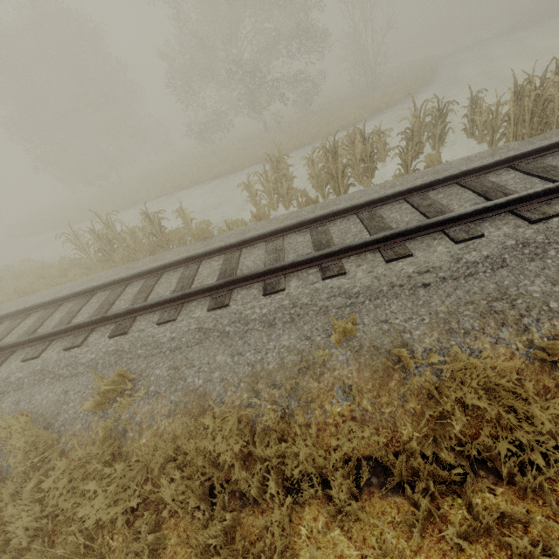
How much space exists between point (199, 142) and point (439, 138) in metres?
19.5

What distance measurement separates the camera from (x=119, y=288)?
666cm

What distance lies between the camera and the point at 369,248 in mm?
4555

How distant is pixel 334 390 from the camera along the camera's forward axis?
126 inches

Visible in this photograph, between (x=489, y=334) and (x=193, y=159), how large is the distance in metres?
29.0

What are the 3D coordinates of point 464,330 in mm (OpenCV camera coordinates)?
(2068, 572, 3129)

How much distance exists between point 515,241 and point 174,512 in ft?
17.6

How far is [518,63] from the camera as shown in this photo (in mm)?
17469

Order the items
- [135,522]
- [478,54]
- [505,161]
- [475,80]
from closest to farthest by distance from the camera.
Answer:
[135,522]
[505,161]
[475,80]
[478,54]

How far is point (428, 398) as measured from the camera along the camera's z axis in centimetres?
294

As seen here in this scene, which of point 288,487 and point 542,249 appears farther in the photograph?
point 542,249

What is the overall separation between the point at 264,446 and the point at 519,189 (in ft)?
18.3

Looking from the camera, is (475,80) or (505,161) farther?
(475,80)

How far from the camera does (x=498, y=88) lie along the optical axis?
14.0 meters

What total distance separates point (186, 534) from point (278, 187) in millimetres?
8496

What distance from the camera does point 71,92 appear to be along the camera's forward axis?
23.4 metres

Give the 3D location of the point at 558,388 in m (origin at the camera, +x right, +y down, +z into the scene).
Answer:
(2.70, 1.05, 2.71)

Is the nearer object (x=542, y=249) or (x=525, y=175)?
(x=542, y=249)

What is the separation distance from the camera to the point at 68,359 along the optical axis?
500cm

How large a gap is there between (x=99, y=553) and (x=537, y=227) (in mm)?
6471

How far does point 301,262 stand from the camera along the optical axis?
4742 millimetres

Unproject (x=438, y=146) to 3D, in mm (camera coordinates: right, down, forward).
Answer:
(5362, -4505, 9453)

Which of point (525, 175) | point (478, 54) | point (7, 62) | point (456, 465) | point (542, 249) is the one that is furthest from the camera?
point (478, 54)
